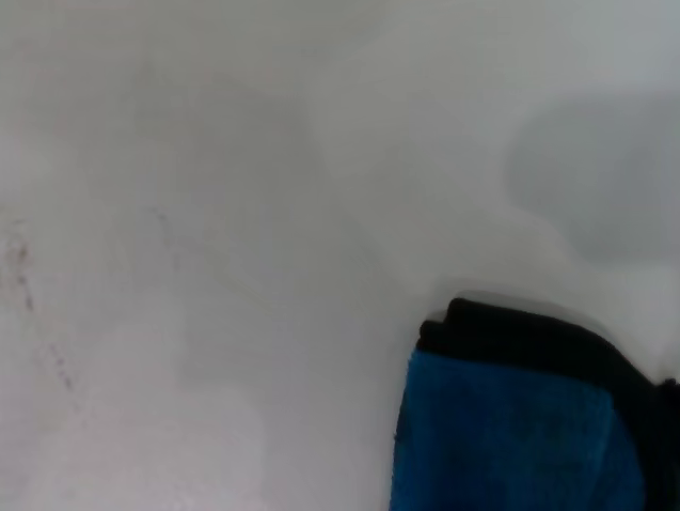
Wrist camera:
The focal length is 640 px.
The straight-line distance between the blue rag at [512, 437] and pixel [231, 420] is 8.6 centimetres.
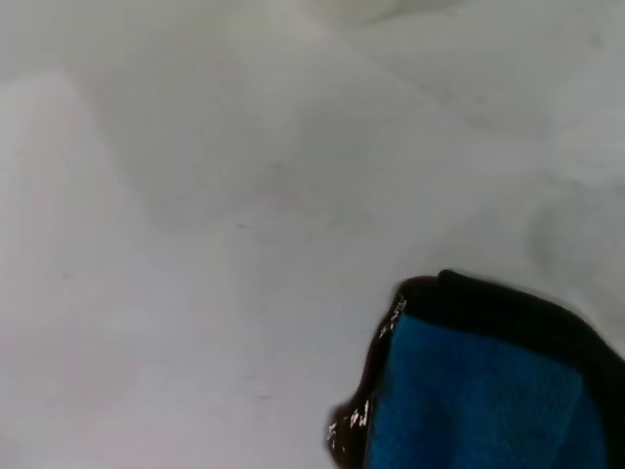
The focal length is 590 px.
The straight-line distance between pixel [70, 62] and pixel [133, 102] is 2.9 centimetres.
